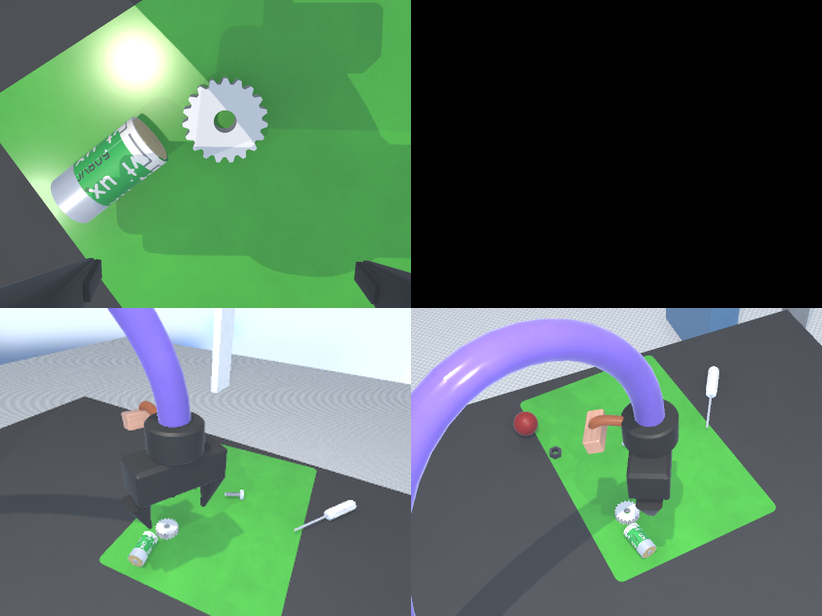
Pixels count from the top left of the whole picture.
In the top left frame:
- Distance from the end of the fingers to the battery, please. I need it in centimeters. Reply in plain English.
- About 7.1 cm.
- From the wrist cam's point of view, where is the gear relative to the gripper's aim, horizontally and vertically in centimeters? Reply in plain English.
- That's 0.5 cm right and 3.6 cm up.
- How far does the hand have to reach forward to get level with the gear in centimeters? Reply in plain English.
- 5.8 cm in the pointing direction.
